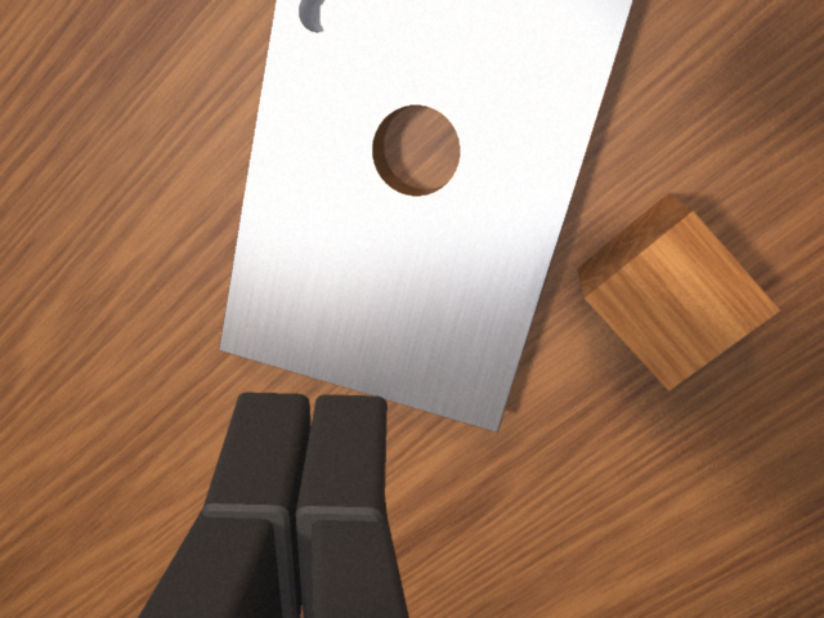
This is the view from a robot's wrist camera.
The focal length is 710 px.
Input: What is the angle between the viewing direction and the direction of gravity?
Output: approximately 19 degrees
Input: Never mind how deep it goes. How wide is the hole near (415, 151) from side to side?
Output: approximately 2.5 centimeters
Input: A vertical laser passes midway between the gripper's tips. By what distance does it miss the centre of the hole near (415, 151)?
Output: approximately 3.1 centimeters
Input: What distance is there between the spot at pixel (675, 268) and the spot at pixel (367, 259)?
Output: approximately 8.6 centimeters
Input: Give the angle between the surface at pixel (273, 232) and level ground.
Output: approximately 0 degrees
